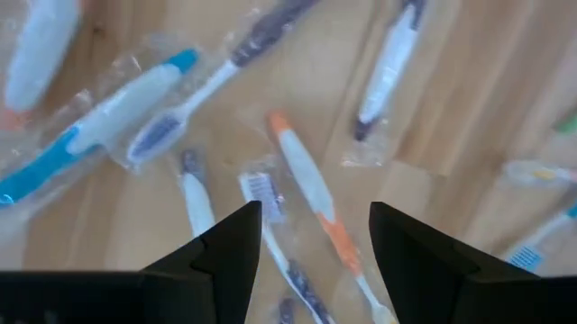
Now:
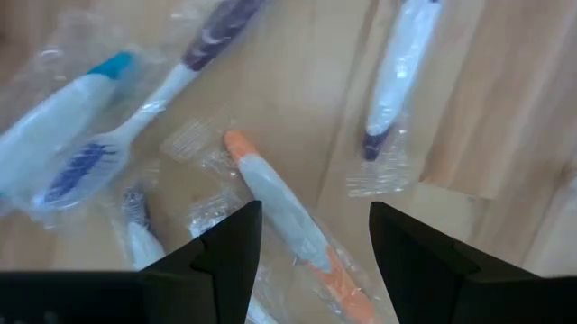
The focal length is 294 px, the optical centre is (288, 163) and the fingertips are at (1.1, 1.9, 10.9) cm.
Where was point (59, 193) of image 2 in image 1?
[140, 149]
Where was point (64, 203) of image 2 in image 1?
[143, 156]
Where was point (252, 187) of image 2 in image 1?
[286, 154]
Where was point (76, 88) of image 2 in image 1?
[153, 74]
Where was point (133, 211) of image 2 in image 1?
[189, 166]
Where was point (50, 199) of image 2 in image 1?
[134, 153]
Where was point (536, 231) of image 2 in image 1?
[478, 203]
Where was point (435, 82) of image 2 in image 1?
[410, 86]
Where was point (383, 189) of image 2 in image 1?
[368, 163]
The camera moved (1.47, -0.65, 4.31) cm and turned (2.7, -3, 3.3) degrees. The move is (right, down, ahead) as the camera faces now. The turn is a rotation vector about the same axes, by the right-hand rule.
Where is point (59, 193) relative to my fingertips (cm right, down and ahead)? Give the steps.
Same point in image 1: (140, 149)
Lens distortion: small
Without the rotation = (140, 149) rotated by (-2.7, 3, -3.3) degrees = (159, 171)
Parallax in x = 159 − 59 = 100 px
Pixels from centre = 159 − 288 = -129 px
Depth = (focal length × move right − pixels from centre × move ahead) / parallax = (294 × 1.47 − (-129) × 4.31) / 100 = (432.18 − (-555.99)) / 100 = 988.17 / 100 = 9.9 cm
Right of the camera = (x − centre x) × depth / focal length = (59 − 288) × 9.9 / 294 = -7.7 cm
Down from the camera = (y − centre y) × depth / focal length = (193 − 163) × 9.9 / 294 = 1.0 cm
From the fingertips = (right, down, depth) − fingertips = (-7.7, 1.0, 9.9) − (1.1, 1.9, 10.9) = (-8.8, -0.9, -1.0) cm
If I closed now, would that point be between the fingertips? no
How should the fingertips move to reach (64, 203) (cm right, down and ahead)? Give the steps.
Same point in image 1: (143, 156)
Lens distortion: small
Without the rotation = (143, 156) rotated by (-2.7, 3, -3.3) degrees = (162, 178)
Parallax in x = 162 − 64 = 98 px
Pixels from centre = 162 − 288 = -126 px
Depth = (focal length × move right − pixels from centre × move ahead) / parallax = (294 × 1.47 − (-126) × 4.31) / 98 = (432.18 − (-543.06)) / 98 = 975.24 / 98 = 10.0 cm
Right of the camera = (x − centre x) × depth / focal length = (64 − 288) × 10.0 / 294 = -7.6 cm
Down from the camera = (y − centre y) × depth / focal length = (203 − 163) × 10.0 / 294 = 1.4 cm
From the fingertips = (right, down, depth) − fingertips = (-7.6, 1.4, 10.0) − (1.1, 1.9, 10.9) = (-8.7, -0.5, -0.9) cm
If I closed now, would that point be between the fingertips? no
